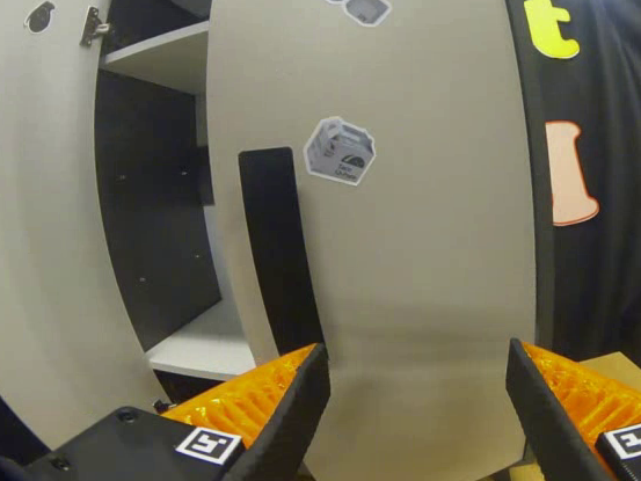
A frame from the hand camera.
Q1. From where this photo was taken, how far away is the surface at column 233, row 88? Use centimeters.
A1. The surface at column 233, row 88 sits about 28.4 cm away.

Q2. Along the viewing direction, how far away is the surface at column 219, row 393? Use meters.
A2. 0.116 m from the camera.

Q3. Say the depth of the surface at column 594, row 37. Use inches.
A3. Its depth is about 28.4 in.

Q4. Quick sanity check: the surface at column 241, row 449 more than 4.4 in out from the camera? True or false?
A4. false

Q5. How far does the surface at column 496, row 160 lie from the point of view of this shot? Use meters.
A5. Around 0.261 m.

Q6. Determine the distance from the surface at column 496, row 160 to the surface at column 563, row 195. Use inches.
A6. Straight line: 27.1 in.

